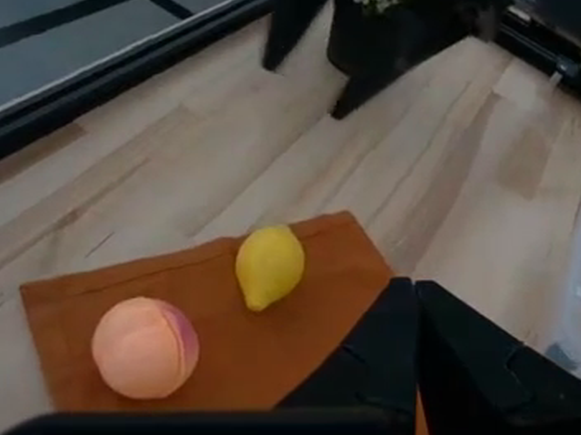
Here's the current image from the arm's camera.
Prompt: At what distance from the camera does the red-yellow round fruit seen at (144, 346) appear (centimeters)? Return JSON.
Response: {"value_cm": 26.8}

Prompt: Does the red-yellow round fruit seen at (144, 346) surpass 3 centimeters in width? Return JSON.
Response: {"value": true}

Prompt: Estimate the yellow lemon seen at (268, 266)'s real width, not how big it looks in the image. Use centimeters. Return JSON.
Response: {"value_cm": 4.6}

